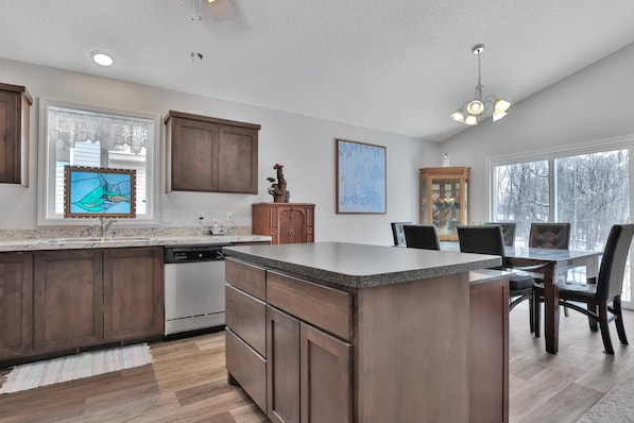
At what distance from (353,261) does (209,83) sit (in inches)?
121

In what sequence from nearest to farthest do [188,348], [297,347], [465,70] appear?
[297,347] < [188,348] < [465,70]

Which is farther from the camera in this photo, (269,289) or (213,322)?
(213,322)

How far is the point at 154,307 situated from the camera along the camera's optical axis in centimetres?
307

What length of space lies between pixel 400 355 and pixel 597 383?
194 cm

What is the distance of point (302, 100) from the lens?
4.30 meters

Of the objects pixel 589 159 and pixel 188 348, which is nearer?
pixel 188 348

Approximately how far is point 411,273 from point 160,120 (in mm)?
3394

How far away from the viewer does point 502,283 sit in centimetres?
165

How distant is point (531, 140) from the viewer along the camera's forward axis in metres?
4.87

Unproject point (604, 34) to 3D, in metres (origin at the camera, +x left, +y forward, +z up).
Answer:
(-3.13, 3.71, 1.92)

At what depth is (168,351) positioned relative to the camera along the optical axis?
290 cm

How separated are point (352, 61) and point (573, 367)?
10.9ft

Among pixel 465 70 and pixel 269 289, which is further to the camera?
pixel 465 70

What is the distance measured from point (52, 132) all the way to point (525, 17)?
460 cm

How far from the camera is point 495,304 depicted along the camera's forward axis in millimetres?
1623

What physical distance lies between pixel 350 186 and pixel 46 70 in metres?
3.68

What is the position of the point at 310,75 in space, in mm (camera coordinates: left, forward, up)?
(69, 3819, 1503)

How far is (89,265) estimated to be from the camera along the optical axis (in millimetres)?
2826

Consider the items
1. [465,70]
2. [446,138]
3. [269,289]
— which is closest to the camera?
[269,289]

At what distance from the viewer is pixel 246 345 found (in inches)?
77.0

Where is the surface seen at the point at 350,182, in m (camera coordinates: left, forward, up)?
(-0.51, 5.11, 0.44)

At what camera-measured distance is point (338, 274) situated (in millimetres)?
1163
